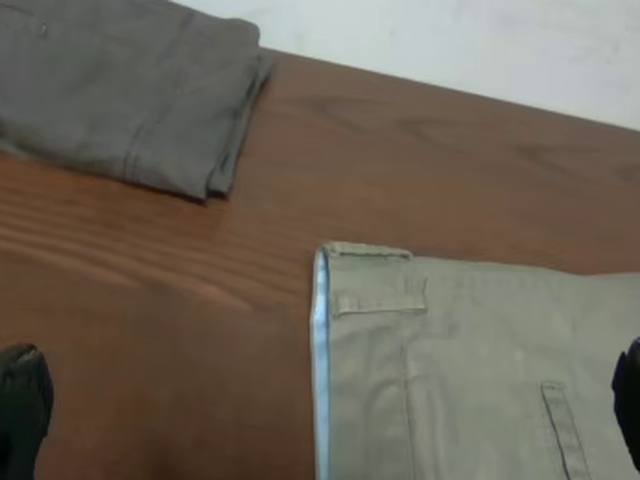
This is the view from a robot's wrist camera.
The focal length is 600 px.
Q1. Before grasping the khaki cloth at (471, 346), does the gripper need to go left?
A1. nope

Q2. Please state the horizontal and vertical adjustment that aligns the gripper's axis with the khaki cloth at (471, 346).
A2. right: 7.5 centimeters, then down: 16.2 centimeters

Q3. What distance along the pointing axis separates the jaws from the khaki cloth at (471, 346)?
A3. roughly 17.9 centimeters

